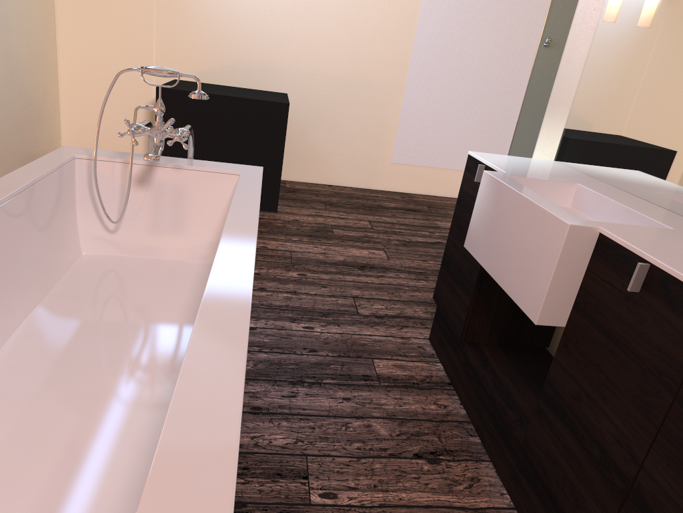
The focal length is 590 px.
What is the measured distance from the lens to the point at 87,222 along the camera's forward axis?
232 centimetres

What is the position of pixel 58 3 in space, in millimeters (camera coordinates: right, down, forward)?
(-2202, -2147, 4597)

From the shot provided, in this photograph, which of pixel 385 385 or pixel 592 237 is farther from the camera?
pixel 385 385

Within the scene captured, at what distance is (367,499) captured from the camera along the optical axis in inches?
66.5

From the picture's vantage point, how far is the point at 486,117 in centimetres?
529

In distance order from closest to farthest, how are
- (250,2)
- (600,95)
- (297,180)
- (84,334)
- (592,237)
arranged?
1. (592,237)
2. (84,334)
3. (600,95)
4. (250,2)
5. (297,180)

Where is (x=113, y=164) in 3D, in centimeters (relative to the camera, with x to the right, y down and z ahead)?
(-89, -45, 229)

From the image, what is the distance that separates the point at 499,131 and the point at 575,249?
4.24 meters

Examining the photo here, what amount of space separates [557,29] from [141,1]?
3.33 meters

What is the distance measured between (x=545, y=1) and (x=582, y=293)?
4390mm

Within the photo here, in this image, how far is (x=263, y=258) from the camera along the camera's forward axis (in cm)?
337

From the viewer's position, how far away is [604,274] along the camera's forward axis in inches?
53.0

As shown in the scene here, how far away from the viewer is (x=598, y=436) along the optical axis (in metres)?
1.32

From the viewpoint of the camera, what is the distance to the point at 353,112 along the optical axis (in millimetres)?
5151

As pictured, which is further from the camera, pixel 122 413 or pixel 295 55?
pixel 295 55

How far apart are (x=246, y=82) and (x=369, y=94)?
1055 mm

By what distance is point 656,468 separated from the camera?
113cm

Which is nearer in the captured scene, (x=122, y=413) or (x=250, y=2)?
(x=122, y=413)

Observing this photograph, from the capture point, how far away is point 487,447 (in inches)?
76.8

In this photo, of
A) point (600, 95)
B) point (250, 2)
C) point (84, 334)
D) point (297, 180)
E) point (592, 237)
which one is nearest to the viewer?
point (592, 237)

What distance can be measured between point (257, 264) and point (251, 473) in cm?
169

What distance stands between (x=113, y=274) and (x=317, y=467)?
1.03m

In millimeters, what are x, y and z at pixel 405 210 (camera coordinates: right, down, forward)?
(523, -569, 4849)
